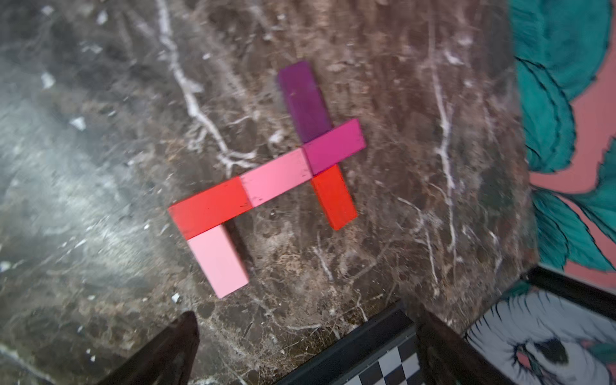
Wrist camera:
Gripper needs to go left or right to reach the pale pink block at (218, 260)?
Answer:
left
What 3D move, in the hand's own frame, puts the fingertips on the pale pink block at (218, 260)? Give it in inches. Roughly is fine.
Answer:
3 inches to the left, 2 inches down, 3 inches forward
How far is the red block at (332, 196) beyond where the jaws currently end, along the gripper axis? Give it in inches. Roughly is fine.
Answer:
about 5 inches
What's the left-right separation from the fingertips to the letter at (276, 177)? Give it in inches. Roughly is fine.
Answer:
1 inch to the left
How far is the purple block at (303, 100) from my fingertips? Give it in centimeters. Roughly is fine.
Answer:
about 16 centimeters
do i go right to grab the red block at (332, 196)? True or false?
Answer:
true
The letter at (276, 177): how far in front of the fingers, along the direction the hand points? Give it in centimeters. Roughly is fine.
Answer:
about 12 centimeters
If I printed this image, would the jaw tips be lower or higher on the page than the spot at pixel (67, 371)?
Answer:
higher
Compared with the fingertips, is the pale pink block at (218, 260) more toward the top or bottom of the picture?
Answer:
top
